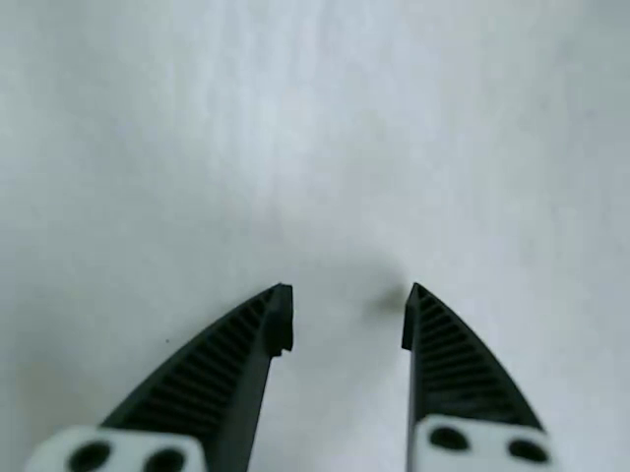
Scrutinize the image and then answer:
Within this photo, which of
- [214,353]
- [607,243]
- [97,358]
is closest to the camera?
[214,353]

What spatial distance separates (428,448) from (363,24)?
0.381 feet

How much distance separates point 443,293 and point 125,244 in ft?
0.34

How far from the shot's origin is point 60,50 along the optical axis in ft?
0.47

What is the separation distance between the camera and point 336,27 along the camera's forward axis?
135 millimetres

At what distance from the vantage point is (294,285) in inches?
5.71

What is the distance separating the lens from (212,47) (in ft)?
0.46

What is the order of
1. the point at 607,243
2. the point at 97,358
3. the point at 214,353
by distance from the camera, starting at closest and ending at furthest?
the point at 214,353 → the point at 607,243 → the point at 97,358

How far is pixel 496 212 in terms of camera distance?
0.14 m

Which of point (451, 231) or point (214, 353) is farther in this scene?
point (451, 231)

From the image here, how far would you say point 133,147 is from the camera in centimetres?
14.5

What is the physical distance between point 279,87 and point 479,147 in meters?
0.06

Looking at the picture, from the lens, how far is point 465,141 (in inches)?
5.26

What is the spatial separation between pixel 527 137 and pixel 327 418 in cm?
10.9

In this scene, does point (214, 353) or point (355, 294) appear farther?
point (355, 294)

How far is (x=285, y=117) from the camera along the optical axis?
0.14 m

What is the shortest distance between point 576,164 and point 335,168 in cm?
7.0

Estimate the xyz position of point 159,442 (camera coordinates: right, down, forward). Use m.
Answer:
(-0.026, 0.034, 0.074)

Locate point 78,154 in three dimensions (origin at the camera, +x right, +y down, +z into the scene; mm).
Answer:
(-78, -27, 147)

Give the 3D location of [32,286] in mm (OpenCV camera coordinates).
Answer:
(-97, 18, 154)

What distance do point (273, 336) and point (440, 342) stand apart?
0.145ft

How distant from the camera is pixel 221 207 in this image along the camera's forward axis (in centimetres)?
14.5
